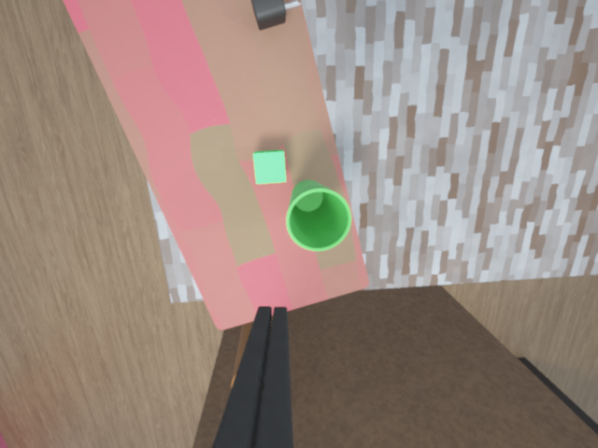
Does the charger at [272, 12] lie beyond 100 millimeters of the camera? Reply YES or NO. -> YES
How far is the charger at [272, 12] located from pixel [451, 114] in mm? No need to be exact. -> 259 millimeters
Which has the larger distance to the camera, pixel [491, 304] or the cup at [317, 217]? -> Pixel [491, 304]
What's the distance from my viewpoint to the block at [269, 166] in mm? No need to be exact. -> 355 millimeters
